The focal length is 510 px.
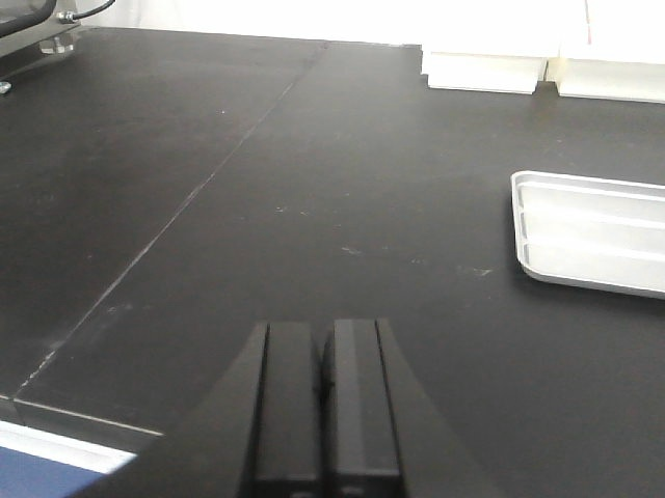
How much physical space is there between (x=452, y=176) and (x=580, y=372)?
22.8 cm

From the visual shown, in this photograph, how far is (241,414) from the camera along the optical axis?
8.0cm

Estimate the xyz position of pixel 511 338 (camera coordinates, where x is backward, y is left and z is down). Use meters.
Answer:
(-0.309, -0.114, 0.067)

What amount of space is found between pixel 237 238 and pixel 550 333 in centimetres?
22.9

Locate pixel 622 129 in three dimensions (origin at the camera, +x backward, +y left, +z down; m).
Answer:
(-0.554, -0.324, -0.106)

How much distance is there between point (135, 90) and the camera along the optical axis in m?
0.68

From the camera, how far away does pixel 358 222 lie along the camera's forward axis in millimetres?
414

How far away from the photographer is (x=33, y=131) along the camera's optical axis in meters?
0.57

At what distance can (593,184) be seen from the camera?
17.32 inches

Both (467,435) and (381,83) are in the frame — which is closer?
(467,435)

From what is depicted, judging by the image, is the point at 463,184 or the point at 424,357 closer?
the point at 424,357

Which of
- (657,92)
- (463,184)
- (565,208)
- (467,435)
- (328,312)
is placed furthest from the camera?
(657,92)

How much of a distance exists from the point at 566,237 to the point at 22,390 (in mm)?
375

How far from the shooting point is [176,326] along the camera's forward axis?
32.2 cm

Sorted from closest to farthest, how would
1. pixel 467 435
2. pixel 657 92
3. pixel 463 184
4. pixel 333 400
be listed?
pixel 333 400, pixel 467 435, pixel 463 184, pixel 657 92

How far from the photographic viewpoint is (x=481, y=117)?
1.920 feet

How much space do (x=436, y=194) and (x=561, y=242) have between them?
108 mm

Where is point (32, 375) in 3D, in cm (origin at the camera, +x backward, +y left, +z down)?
(-29.2, 16.4, 8.4)

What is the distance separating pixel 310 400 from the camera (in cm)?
8.8

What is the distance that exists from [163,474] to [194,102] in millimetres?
620

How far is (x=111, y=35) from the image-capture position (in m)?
0.91

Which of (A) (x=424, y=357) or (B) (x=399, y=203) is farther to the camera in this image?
(B) (x=399, y=203)

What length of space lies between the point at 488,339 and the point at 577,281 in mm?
83
